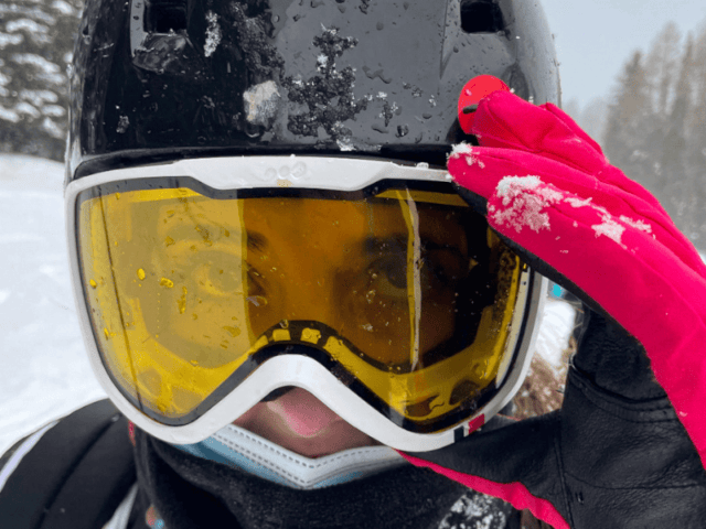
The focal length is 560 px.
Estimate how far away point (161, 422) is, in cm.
23.3
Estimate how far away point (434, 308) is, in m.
0.201
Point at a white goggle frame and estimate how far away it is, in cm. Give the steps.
Position in the image: (296, 364)
Endpoints: (67, 212), (514, 390)
Size in pixels = √((514 − 67)² + (390 − 212)²) = 481 px
Actual size ≈ 17.9 cm
Distance from the camera = focal length × actual size ÷ size in pixels = 560 × 17.9 ÷ 481 = 20.8 cm
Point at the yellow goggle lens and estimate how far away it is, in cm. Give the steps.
Position in the image: (296, 289)
Endpoints: (84, 282), (517, 305)
Size in pixels = √((517 − 84)² + (305 − 282)²) = 434 px
Actual size ≈ 15.9 cm
Distance from the camera = focal length × actual size ÷ size in pixels = 560 × 15.9 ÷ 434 = 20.5 cm
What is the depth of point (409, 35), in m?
0.195
